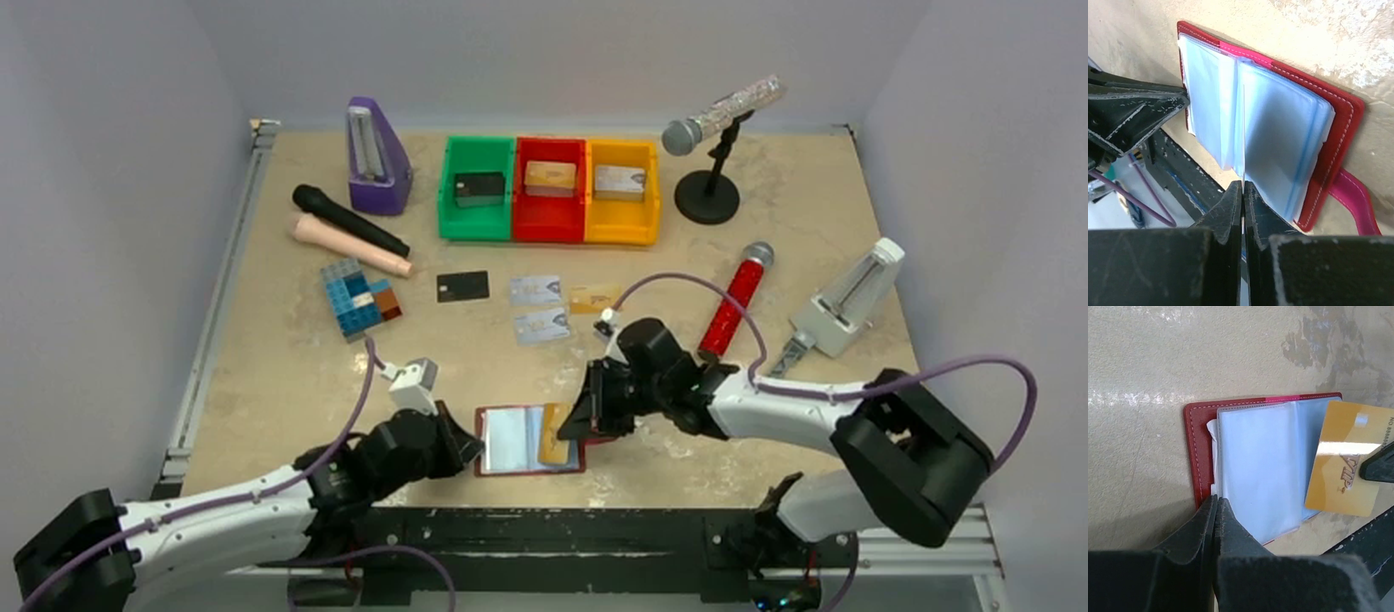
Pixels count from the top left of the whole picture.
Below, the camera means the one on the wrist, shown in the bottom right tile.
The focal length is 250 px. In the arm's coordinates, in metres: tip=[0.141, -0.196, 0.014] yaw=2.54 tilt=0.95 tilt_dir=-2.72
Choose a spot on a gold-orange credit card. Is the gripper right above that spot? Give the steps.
Gold-orange credit card: pixel (1345, 468)
Where the gripper would land: (1212, 500)
Offset right in the picture ≈ 0.097 m
Offset up in the picture ≈ 0.017 m
Picture right, in the arm's axes = (cos(yaw), sin(yaw)) = (cos(2.54), sin(2.54)) = (-0.824, 0.566)
Picture up, in the arm's axes = (-sin(yaw), cos(yaw)) = (-0.566, -0.824)
Move = offset right × picture right + offset up × picture up = 0.097 × (-0.824, 0.566) + 0.017 × (-0.566, -0.824) = (-0.090, 0.041) m
New position = tip + move = (0.141, -0.196) + (-0.090, 0.041) = (0.051, -0.155) m
Distance to move = √((-0.090)² + 0.041²) = 0.099 m
Lined up (within 0.02 m)? 0.099 ≥ 0.02, so no
